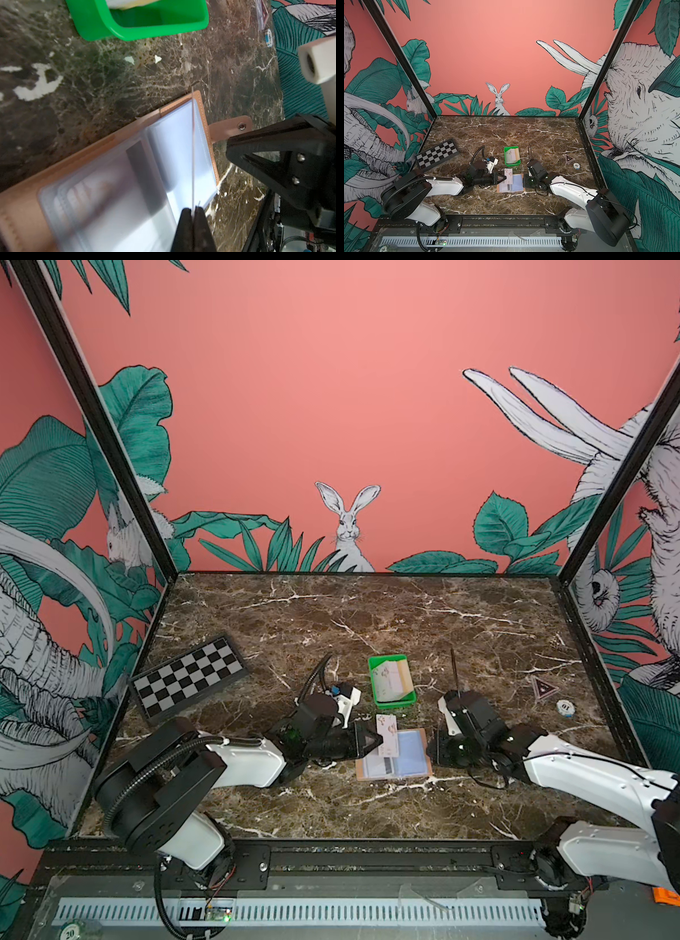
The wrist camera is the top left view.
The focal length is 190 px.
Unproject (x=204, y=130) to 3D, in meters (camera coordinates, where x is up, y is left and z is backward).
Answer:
(-0.003, -0.038, -0.193)

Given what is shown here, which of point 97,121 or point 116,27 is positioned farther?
point 97,121

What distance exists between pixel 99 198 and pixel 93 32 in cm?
8.4

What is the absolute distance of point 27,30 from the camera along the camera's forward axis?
9.7 centimetres

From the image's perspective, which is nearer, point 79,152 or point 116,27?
point 116,27

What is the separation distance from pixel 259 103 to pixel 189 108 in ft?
0.771

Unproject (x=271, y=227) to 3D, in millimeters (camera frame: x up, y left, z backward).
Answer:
(-168, -184, -329)

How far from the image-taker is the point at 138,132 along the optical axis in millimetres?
133

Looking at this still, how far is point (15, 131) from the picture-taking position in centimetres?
9.6

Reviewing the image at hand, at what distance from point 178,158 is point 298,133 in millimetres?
108

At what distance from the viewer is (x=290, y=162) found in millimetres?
160

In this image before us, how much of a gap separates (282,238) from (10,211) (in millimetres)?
448

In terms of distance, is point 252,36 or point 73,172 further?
point 252,36

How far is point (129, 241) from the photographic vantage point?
12.6 cm

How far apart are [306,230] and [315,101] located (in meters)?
0.365

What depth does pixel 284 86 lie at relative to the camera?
55.3 cm

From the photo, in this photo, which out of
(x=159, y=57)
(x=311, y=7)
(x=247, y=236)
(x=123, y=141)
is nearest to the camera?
(x=123, y=141)

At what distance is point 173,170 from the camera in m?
0.157

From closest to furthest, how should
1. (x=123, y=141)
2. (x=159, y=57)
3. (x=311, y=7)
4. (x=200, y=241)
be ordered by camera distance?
1. (x=200, y=241)
2. (x=123, y=141)
3. (x=159, y=57)
4. (x=311, y=7)

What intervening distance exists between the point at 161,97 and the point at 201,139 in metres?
0.057

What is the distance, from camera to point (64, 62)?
109 mm

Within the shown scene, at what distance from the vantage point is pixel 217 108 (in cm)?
23.0

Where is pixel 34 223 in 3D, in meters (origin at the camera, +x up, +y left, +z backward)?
(-0.039, 0.056, -0.093)
